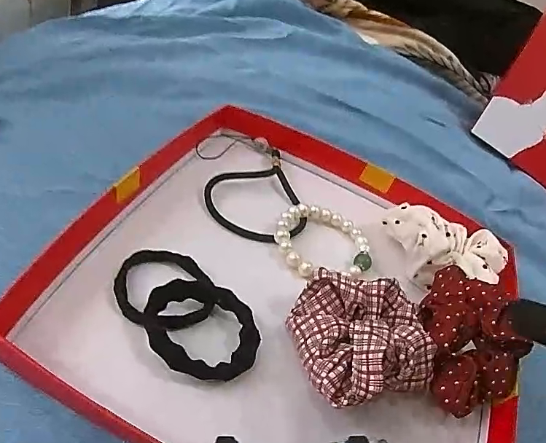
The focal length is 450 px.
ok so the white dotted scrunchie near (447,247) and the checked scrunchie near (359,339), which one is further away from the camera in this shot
white dotted scrunchie

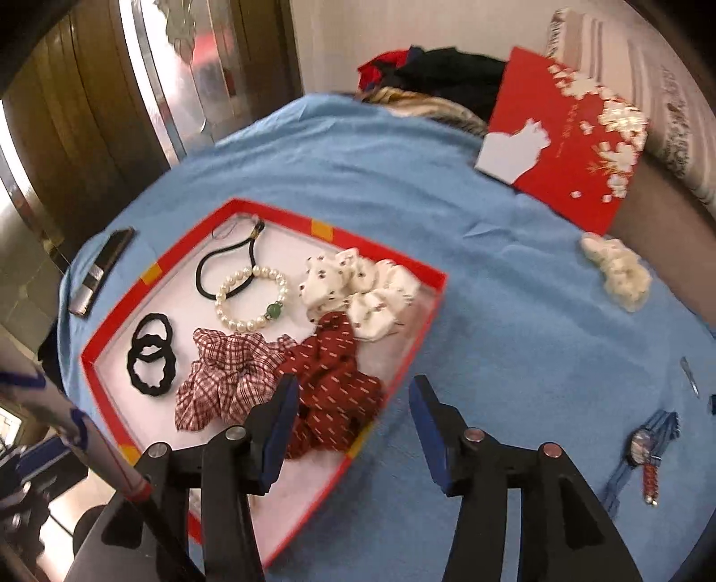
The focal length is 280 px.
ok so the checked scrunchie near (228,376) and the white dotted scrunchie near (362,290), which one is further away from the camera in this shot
white dotted scrunchie

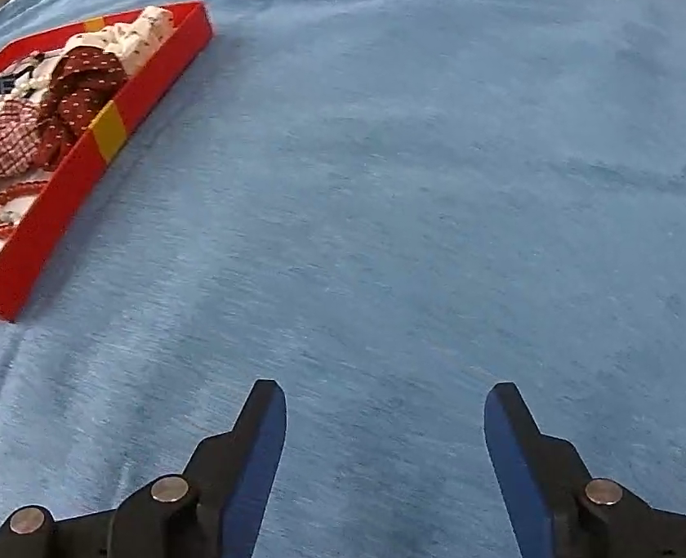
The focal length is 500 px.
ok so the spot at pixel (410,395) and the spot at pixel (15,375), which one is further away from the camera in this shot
spot at pixel (15,375)

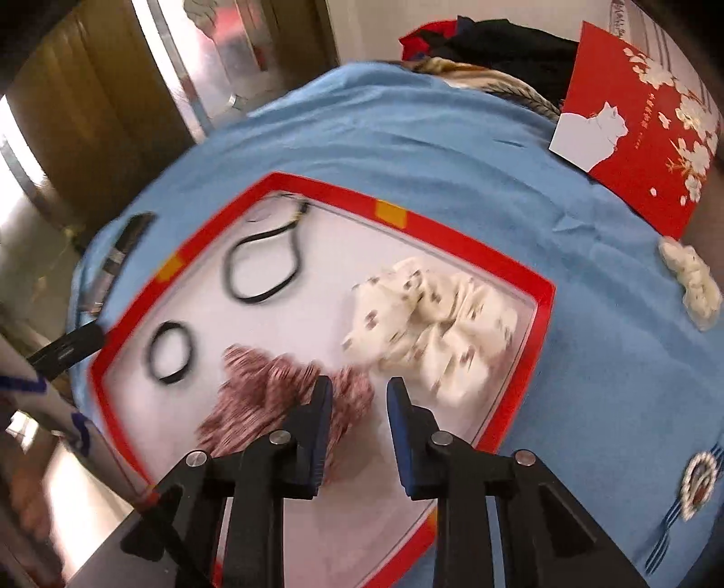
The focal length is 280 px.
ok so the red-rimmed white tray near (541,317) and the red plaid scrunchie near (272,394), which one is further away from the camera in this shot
red-rimmed white tray

